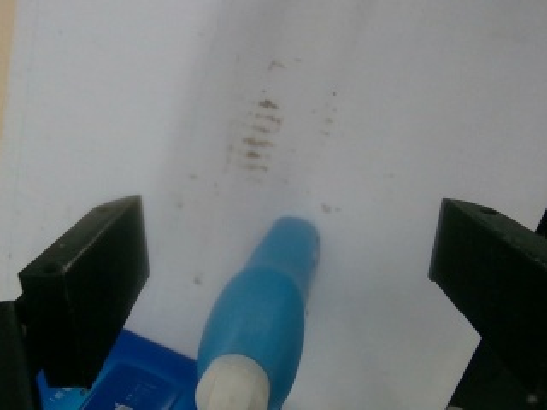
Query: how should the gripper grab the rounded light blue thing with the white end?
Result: gently, around its middle
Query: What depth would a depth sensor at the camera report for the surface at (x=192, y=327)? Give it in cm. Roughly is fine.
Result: About 37 cm
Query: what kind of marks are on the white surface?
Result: brownish smudges in short, ladder-like rows
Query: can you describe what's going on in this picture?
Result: two dark gripper fingers reach in from the left and right over a white surface with some brownish smudges. between them, near the bottom, is a rounded light blue object with a whitish end. a darker blue item is partly visible in the lower left corner.
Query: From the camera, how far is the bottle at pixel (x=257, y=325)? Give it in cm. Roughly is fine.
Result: About 18 cm
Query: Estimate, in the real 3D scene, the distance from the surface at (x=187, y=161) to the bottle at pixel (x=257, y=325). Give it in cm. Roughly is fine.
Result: About 20 cm
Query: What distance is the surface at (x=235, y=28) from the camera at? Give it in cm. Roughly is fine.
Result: About 31 cm
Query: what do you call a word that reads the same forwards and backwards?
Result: it's called a palindrome.
